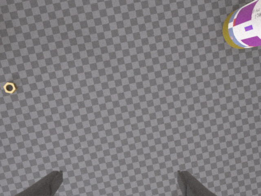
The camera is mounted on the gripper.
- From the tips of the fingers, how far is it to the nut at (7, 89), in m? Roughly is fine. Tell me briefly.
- Something like 0.20 m.
